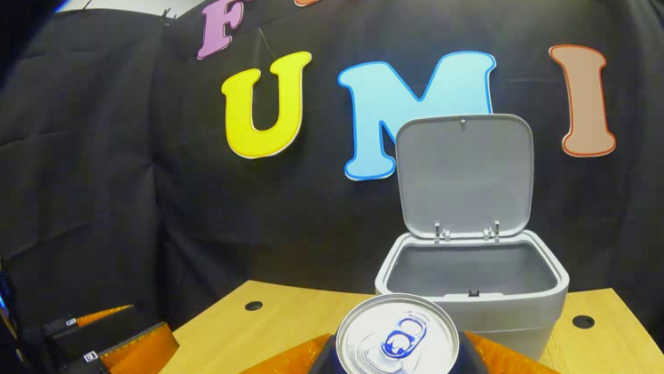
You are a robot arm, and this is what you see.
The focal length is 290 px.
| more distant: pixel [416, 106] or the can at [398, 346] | Pixel [416, 106]. |
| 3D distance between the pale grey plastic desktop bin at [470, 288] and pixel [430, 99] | 16.4 in. |
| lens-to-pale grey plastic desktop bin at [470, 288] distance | 15.0 in. |
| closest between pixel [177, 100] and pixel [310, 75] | Pixel [310, 75]. |
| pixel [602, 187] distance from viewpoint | 16.4 in. |
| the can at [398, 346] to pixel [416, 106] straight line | 21.0 in. |
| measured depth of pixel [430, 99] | 20.9 in. |
